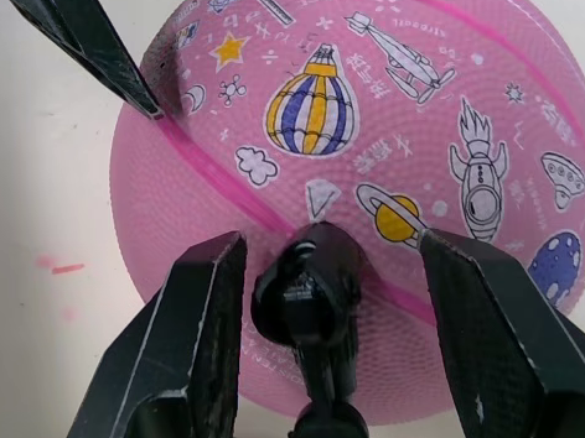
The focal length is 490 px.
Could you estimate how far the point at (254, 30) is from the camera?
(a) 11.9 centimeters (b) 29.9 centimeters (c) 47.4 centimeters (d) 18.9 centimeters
a
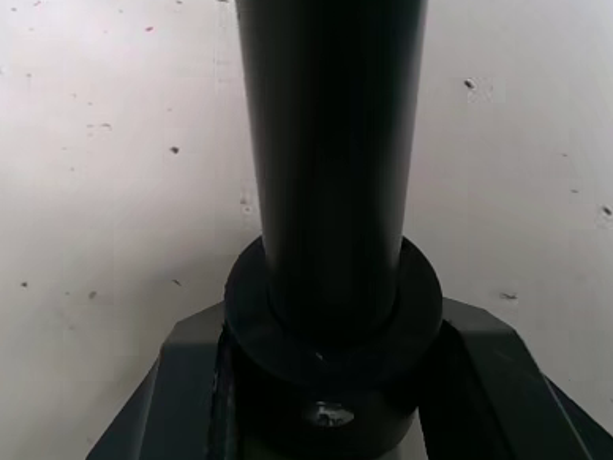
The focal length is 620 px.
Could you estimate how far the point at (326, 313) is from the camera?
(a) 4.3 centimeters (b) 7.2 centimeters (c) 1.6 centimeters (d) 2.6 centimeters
b
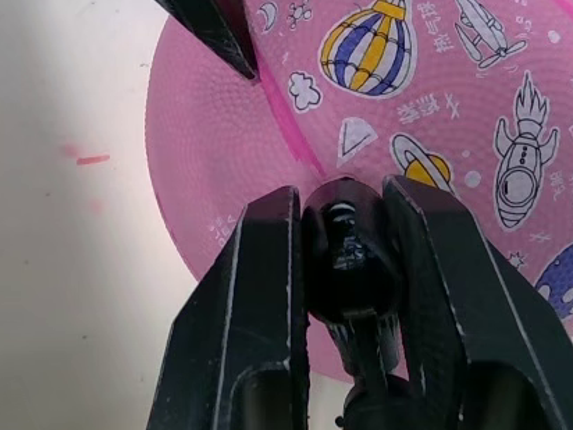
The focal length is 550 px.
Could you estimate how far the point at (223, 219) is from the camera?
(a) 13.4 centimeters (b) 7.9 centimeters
a
